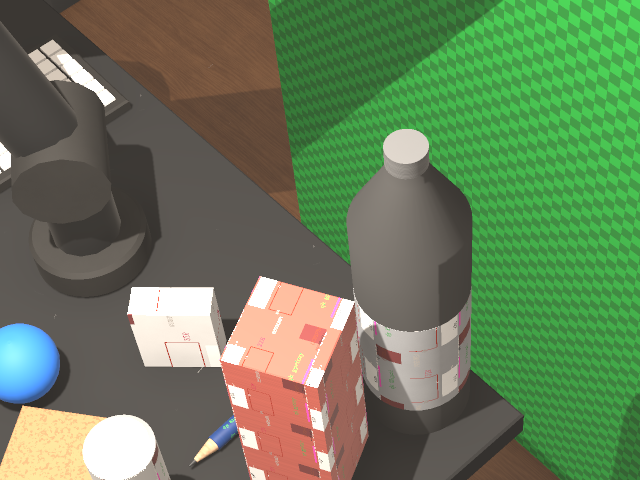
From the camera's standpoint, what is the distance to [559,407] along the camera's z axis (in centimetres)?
186.6

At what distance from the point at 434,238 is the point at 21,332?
0.39m

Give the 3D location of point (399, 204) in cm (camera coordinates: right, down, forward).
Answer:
(5.3, -2.4, 92.5)

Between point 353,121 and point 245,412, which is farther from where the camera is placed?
point 353,121

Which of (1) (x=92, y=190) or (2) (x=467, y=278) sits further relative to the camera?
(1) (x=92, y=190)

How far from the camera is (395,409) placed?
1.10 meters

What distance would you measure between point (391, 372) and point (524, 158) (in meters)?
0.56

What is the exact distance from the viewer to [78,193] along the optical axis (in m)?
1.14

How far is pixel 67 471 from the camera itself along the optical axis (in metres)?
1.10

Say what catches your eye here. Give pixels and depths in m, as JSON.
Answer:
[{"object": "box", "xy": [297, 384], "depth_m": 0.944}, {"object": "ball", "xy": [26, 363], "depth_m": 1.132}]

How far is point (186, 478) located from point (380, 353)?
0.665 feet

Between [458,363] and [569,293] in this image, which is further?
[569,293]

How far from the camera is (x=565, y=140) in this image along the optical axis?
1.46 metres

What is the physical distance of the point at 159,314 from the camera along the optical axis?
3.685 feet

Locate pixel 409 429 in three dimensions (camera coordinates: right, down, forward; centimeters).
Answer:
(7.2, 15.4, 112.5)

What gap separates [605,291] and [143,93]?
0.58 meters

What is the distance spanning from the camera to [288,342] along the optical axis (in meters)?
0.96

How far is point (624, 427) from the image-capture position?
5.745ft
